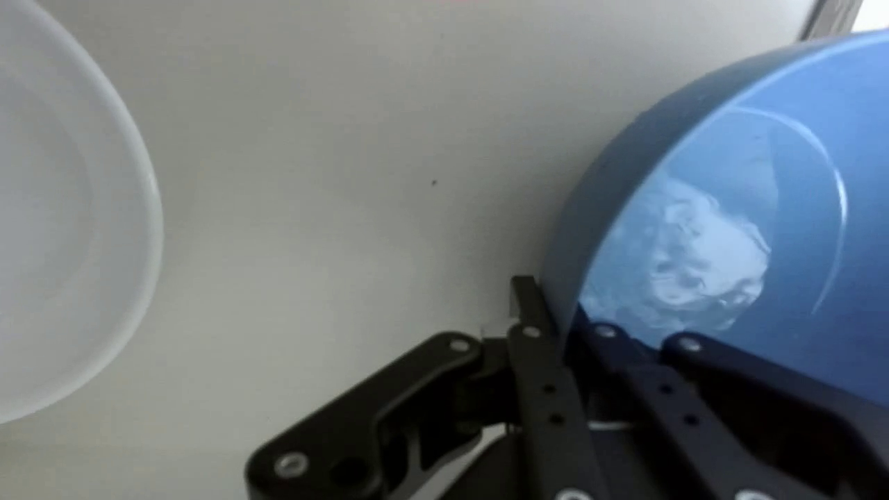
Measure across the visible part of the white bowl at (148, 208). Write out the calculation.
True size ~ 9.9 cm
Opposite edges: (81, 46), (81, 386)
Size in pixels = 386 - 46 = 340 px
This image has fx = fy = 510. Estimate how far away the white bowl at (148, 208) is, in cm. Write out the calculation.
Distance = focal length * true size / size in pixels = 510 * 9.9 / 340 = 14.8 cm
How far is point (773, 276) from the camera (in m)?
0.202
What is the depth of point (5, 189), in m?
0.157
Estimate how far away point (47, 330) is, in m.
0.156
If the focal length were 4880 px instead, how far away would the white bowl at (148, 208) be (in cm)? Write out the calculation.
Distance = focal length * true size / size in pixels = 4880 * 9.9 / 340 = 142.1 cm
